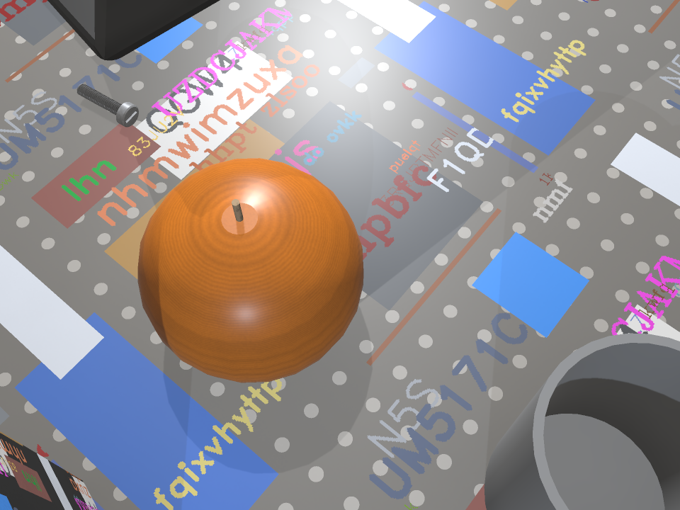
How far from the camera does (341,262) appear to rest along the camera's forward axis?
25.5cm

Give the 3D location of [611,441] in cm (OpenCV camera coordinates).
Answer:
(10.4, 7.1, 28.3)

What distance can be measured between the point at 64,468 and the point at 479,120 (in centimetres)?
23.8

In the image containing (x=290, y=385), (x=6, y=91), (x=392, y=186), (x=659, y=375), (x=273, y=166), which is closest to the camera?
(x=659, y=375)

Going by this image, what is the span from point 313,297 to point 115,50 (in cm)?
19.3

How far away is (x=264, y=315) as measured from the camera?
0.242m

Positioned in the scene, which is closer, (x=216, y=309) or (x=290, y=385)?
(x=216, y=309)

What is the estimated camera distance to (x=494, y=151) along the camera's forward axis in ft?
1.148

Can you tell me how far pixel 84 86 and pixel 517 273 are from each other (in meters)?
0.222

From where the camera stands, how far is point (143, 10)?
33.5cm

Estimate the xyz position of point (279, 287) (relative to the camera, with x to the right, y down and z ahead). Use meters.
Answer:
(-0.020, 0.011, 0.241)

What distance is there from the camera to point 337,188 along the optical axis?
0.341 metres

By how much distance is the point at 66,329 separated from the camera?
12.22 inches

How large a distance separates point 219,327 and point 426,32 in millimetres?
216

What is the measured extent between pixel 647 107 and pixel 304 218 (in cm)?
20.5

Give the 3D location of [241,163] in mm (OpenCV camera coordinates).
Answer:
(-35, -33, 265)

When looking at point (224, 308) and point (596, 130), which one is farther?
point (596, 130)

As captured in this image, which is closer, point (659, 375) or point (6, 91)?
point (659, 375)

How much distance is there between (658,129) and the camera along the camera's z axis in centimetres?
35.5

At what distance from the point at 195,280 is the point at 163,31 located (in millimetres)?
193

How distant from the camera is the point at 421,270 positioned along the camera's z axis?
0.322 metres

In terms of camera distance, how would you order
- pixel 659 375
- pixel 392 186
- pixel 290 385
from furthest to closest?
pixel 392 186 → pixel 290 385 → pixel 659 375

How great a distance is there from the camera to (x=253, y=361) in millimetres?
251
